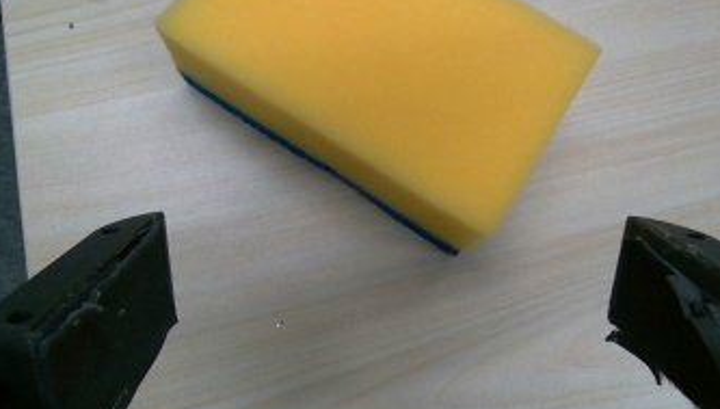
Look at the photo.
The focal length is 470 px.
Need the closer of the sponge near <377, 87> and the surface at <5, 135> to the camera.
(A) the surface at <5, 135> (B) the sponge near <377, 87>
B
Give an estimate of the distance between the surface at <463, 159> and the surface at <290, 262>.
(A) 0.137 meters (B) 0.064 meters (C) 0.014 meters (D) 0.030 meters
B
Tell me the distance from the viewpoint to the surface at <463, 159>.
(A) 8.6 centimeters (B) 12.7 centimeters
B
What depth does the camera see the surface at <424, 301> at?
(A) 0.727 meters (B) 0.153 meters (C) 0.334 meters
B
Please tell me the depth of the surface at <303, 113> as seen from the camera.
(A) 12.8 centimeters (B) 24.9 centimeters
A
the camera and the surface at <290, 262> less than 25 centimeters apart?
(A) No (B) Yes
B
